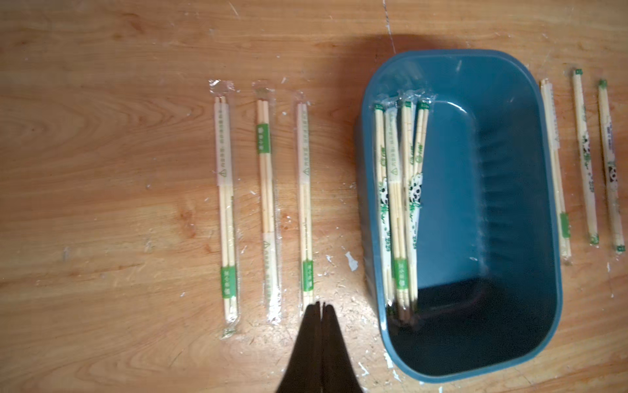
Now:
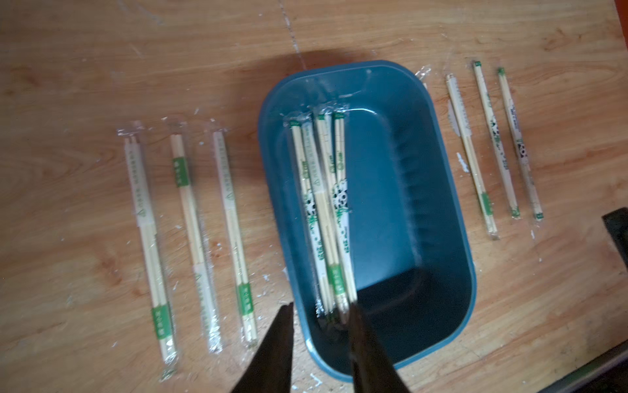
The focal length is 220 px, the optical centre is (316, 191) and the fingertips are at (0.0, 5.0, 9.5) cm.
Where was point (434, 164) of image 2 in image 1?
[530, 172]
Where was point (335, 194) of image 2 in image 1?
[411, 186]
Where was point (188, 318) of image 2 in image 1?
[251, 283]
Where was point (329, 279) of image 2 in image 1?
[393, 272]
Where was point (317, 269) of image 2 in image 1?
[382, 260]
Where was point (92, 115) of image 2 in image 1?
[188, 70]
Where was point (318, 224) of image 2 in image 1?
[389, 215]
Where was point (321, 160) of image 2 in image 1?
[401, 149]
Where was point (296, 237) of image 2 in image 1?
[370, 222]
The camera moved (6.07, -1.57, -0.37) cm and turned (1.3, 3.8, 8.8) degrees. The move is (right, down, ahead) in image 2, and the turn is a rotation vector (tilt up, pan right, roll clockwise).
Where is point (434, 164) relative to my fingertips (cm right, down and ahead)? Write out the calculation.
Same point in image 1: (530, 172)
Lens distortion: small
Corrected for the turn = (530, 172) rotated by (-1.3, -3.8, -8.8) degrees = (498, 149)
Shift in x = 498 − 434 = 64 px
Pixels from centre = 498 − 316 = 182 px
Depth = (focal length × move right − pixels from centre × move ahead) / shift = (220 × 6.07 − 182 × (-0.37)) / 64 = (1335.4 − (-67.34)) / 64 = 1402.74 / 64 = 21.9 cm
Right of the camera ≈ 11.7 cm
Down from the camera ≈ -2.5 cm
Offset = (right, down, depth) − fingertips = (11.7, -2.5, 21.9) − (0.0, 5.0, 9.5) = (11.7, -7.5, 12.4) cm
Between the fingers? no
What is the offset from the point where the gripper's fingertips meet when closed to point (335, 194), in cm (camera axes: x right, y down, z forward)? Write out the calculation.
Same point in image 1: (411, 186)
Lens distortion: small
Corrected for the turn = (411, 186) rotated by (-1.3, -3.8, -8.8) degrees = (393, 178)
Shift in x = 393 − 335 = 58 px
Pixels from centre = 393 − 316 = 77 px
Depth = (focal length × move right − pixels from centre × move ahead) / shift = (220 × 6.07 − 77 × (-0.37)) / 58 = (1335.4 − (-28.49)) / 58 = 1363.89 / 58 = 23.5 cm
Right of the camera = (x − centre x) × depth / focal length = (335 − 316) × 23.5 / 220 = 2.0 cm
Down from the camera = (y − centre y) × depth / focal length = (194 − 191) × 23.5 / 220 = 0.3 cm
Offset = (right, down, depth) − fingertips = (2.0, 0.3, 23.5) − (0.0, 5.0, 9.5) = (2.0, -4.7, 14.0) cm
Between the fingers? no
